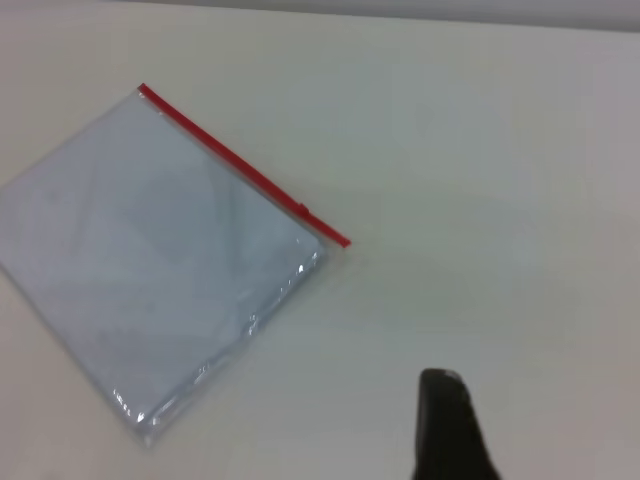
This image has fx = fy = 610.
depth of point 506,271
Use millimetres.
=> 523 millimetres
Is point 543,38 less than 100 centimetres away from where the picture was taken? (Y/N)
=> Y
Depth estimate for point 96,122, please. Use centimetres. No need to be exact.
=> 66 centimetres
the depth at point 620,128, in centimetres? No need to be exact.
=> 58 centimetres
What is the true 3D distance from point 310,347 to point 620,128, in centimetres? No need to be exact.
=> 36 centimetres
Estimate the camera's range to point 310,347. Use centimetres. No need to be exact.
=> 51 centimetres
